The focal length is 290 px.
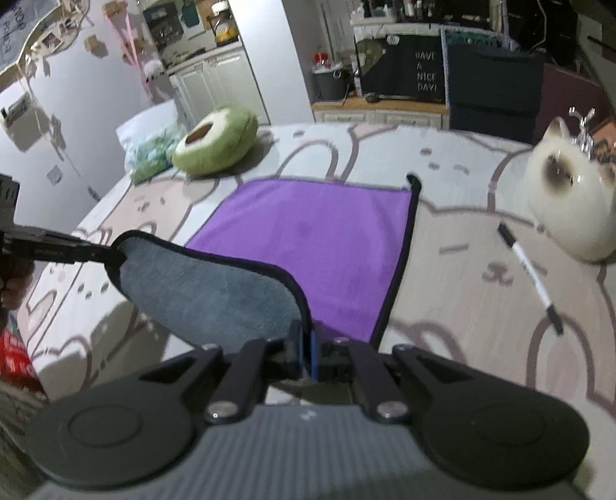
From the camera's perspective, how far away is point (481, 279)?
0.820 feet

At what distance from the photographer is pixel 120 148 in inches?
34.96

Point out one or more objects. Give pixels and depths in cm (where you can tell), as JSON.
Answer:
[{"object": "pen", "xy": [529, 269], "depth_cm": 23.4}, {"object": "white cat figurine", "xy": [573, 200]}]

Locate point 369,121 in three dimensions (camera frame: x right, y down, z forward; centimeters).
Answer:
(44.8, -102.5, 188.1)

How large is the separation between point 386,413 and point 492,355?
209 millimetres

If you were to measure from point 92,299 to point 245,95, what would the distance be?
2303mm

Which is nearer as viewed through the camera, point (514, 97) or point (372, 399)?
point (372, 399)

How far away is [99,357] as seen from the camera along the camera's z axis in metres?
0.29

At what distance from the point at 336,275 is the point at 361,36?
195.4cm

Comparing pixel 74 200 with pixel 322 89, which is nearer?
pixel 74 200

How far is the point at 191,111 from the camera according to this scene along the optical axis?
2.44 m

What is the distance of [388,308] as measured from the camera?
25.5 centimetres

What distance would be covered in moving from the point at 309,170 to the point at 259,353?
391 mm

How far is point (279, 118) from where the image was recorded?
85.91 inches

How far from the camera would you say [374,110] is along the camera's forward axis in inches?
70.45

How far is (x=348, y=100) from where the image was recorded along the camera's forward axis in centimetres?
190.5

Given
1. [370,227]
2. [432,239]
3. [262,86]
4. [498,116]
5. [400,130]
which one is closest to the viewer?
[432,239]

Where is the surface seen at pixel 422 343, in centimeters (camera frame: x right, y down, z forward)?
(10.0, 7.1, 22.8)
